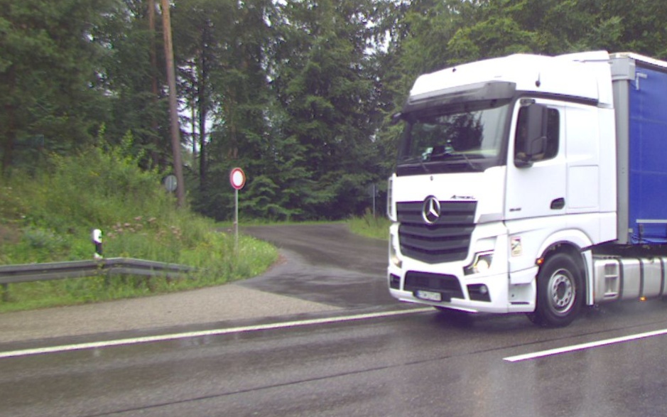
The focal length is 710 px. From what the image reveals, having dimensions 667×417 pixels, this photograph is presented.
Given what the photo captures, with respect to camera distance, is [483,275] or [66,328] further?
[66,328]

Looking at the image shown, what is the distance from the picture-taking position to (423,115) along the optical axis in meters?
10.9

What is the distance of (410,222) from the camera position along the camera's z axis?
10.8m

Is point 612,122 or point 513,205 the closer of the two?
point 513,205

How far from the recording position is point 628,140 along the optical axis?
34.4 ft

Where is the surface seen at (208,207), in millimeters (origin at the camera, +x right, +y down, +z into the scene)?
(-9804, -120, 58344)

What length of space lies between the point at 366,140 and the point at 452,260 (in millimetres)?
51413

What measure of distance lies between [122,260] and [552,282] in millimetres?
9007

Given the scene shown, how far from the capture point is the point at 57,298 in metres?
13.3

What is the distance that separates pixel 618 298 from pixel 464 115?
3767mm

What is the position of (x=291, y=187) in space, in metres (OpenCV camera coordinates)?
(-3.09, -1.57, 55.54)

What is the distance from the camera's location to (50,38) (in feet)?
52.9

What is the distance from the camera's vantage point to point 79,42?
1729 centimetres

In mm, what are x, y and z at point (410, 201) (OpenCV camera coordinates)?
(1203, -108, 10721)

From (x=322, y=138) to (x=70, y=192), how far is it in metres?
40.9

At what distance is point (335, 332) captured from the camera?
9.34 meters

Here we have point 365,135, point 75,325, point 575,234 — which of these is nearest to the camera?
point 575,234

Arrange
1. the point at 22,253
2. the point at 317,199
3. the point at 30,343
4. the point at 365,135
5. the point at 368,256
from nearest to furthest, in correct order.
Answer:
the point at 30,343
the point at 22,253
the point at 368,256
the point at 317,199
the point at 365,135

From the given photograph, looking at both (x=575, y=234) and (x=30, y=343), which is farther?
(x=575, y=234)

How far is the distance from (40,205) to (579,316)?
1249 cm

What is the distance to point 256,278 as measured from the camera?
16.8m

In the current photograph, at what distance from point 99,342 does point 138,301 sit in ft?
15.0

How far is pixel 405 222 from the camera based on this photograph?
10898 mm
